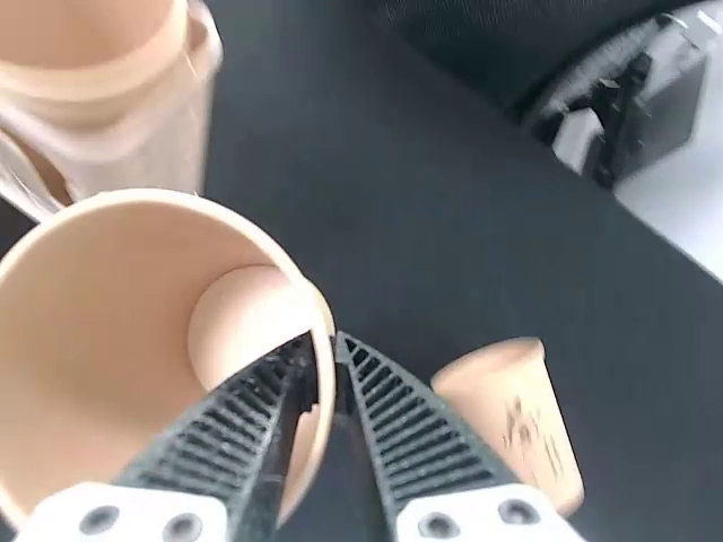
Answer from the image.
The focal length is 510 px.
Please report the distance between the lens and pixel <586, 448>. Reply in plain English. It's roughly 37.5 cm from the lens.
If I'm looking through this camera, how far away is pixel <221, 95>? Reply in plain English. About 35.8 cm.
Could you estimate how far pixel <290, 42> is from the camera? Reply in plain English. Its depth is about 38.8 cm.
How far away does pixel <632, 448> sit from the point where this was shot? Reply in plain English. It's about 38.6 cm away.
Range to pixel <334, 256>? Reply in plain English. I'd estimate 35.6 cm.
